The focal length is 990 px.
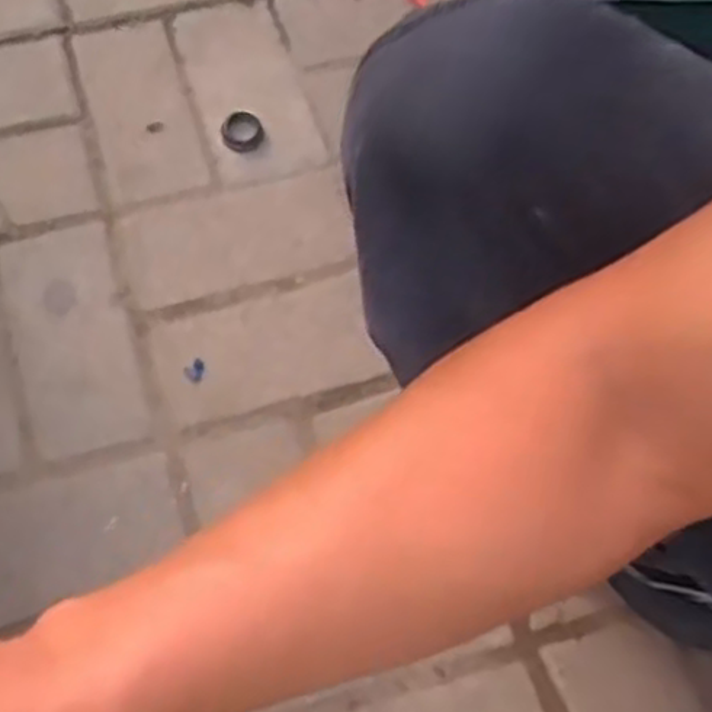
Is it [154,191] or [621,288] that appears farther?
[154,191]

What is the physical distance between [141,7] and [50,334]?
0.342 meters

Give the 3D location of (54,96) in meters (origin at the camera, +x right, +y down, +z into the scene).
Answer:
(-0.264, -0.227, 0.822)

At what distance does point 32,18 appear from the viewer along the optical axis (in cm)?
84.2

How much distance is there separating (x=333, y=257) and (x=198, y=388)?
15.6 centimetres

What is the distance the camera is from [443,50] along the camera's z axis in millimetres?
377

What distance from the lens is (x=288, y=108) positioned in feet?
2.819

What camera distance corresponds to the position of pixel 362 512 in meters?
0.335

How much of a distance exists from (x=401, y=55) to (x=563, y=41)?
6.0cm

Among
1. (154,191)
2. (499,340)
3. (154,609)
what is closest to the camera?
(154,609)

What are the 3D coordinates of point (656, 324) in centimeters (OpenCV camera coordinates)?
(8.8, -1.1, 31.5)

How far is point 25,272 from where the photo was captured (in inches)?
29.95

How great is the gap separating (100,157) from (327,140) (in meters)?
0.197

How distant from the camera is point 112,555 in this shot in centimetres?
70.3

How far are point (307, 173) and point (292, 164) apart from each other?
0.61 inches

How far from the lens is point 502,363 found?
34.7 cm

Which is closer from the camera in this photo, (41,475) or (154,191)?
(41,475)

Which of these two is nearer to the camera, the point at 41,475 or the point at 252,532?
the point at 252,532

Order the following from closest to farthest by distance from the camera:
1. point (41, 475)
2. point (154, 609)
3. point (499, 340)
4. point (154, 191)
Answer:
1. point (154, 609)
2. point (499, 340)
3. point (41, 475)
4. point (154, 191)

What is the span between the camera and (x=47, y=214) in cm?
78.4

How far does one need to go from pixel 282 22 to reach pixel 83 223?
287 mm

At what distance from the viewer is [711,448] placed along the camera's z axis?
0.338m

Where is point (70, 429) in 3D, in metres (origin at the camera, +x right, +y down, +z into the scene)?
(-0.216, 0.056, 0.736)
